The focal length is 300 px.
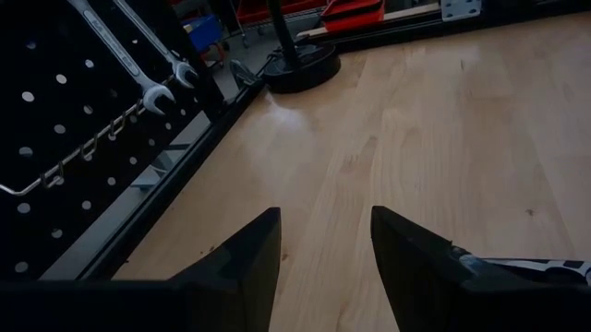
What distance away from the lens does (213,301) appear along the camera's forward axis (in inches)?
1.75

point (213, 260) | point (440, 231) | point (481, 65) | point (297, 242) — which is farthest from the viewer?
point (481, 65)

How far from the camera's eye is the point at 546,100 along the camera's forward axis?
289mm

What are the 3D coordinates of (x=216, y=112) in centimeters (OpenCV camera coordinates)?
(-12.3, -8.6, 45.3)

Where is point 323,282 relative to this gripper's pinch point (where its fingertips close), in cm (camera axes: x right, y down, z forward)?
(0.8, 6.1, 10.2)

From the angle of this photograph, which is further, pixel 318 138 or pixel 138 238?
pixel 318 138

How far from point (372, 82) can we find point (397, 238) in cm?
37.7

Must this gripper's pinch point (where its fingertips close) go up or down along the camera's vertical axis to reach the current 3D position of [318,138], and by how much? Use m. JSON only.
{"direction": "up", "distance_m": 0.055}

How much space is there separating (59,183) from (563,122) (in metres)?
0.45

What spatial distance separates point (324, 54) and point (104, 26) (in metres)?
0.30

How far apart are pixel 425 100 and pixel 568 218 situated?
0.631 ft

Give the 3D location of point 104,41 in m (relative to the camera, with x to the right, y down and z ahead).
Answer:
(-0.183, -0.121, 0.281)

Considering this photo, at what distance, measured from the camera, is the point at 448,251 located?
71mm

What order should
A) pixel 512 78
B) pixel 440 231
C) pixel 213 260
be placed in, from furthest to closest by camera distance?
pixel 512 78
pixel 440 231
pixel 213 260

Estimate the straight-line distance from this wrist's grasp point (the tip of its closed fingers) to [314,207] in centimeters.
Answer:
16.2

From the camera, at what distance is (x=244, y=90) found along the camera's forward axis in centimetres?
49.8

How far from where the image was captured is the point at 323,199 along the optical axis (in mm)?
275

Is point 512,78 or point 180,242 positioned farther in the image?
point 512,78

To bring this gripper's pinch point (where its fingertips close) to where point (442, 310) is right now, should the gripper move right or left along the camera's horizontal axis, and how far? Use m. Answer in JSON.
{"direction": "right", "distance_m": 0.021}

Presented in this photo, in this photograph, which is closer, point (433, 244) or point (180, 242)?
point (433, 244)

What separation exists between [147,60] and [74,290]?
0.37 meters

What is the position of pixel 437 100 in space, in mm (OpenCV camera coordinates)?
(161, -80, 343)

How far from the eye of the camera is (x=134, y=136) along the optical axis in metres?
0.33

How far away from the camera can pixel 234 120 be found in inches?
17.96

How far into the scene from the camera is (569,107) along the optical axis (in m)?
0.27

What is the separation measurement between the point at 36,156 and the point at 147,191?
115 mm

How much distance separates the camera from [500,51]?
38.7cm
